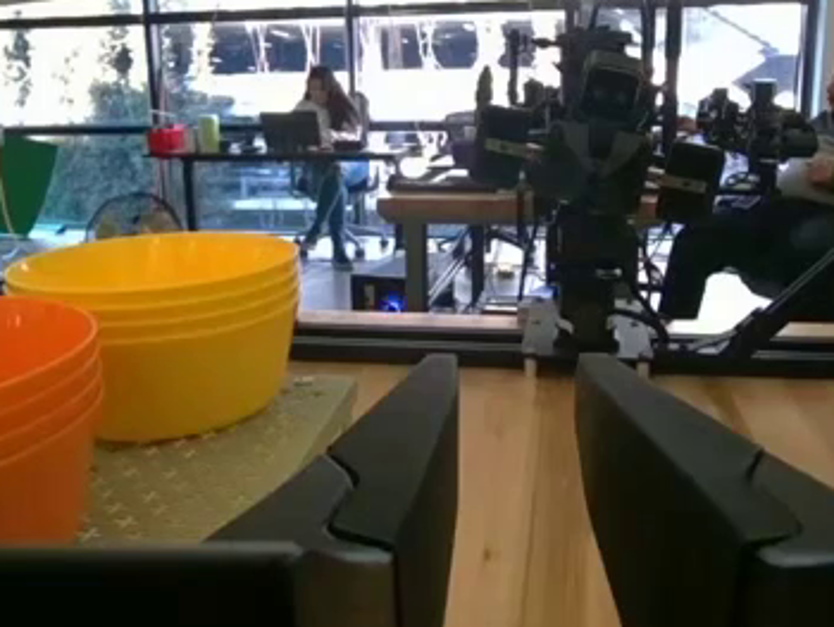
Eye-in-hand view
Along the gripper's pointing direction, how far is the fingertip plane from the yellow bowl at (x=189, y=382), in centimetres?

About 16.6 cm, forward only.

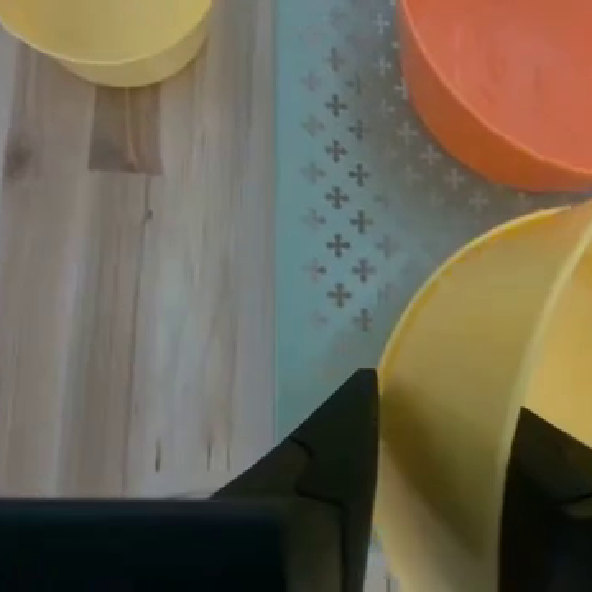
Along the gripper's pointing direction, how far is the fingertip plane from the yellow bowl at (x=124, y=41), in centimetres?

About 24.4 cm, forward only.

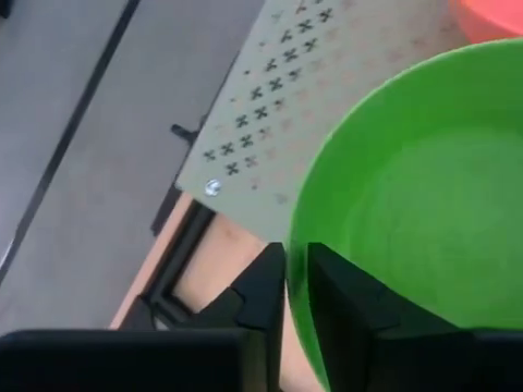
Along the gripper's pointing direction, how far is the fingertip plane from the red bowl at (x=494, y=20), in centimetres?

About 3.5 cm, forward only.

